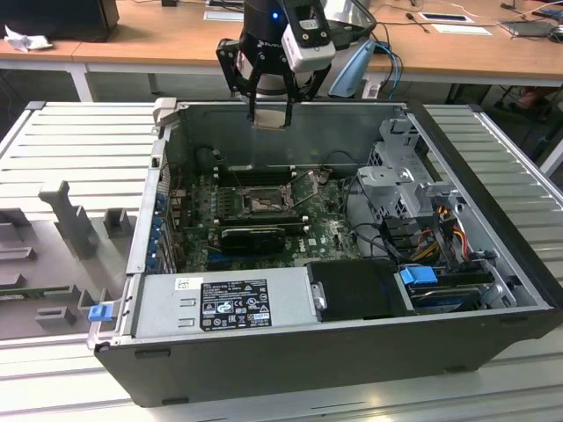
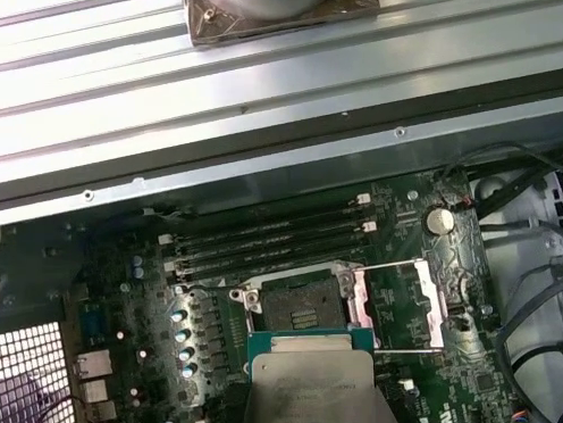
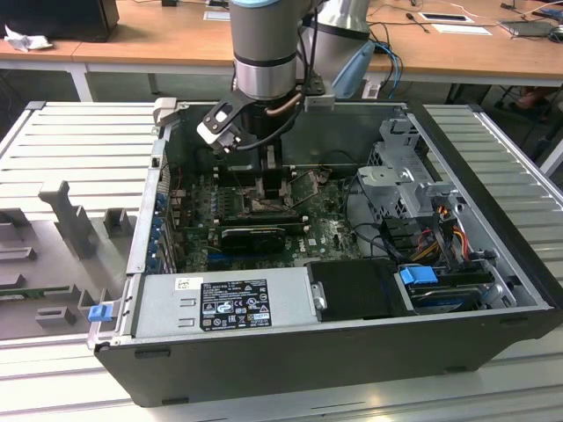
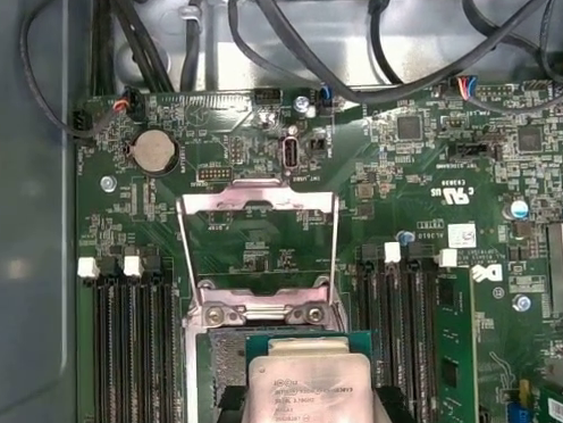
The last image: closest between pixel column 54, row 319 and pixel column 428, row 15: pixel column 54, row 319
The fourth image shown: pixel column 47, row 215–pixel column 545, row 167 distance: 9.1 inches
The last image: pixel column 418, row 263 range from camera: 7.8 inches
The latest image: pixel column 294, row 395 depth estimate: 6.1 inches
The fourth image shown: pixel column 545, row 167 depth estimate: 8.4 inches
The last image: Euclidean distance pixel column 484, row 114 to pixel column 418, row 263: 3.2 inches
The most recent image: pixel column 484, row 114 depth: 8.6 inches
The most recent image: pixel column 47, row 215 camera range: 7.8 inches
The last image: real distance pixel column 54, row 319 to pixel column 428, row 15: 9.3 inches
